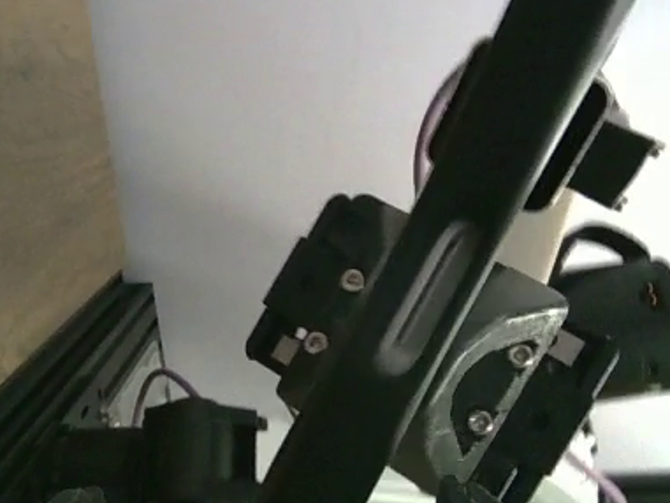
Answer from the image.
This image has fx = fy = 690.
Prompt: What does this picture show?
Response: A close-up of black robot arm parts with screws and cables, in front of a plain pale surface with a wood-look area at the left.

Prompt: Kindly provide the distance between point (415, 282) and the point near (438, 289). Use centimeters.
Response: 0.3

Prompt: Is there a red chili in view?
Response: No, there is no red chili in view.

Prompt: Give the depth of point (415, 282) relative to the camera. Use centimeters.
Response: 8.4

Prompt: Give the depth of the point near (438, 289) relative to the camera. Use centimeters.
Response: 8.4

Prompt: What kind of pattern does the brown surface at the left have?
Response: A wood grain pattern

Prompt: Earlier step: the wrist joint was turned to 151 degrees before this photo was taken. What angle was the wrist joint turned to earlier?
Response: 151 degrees

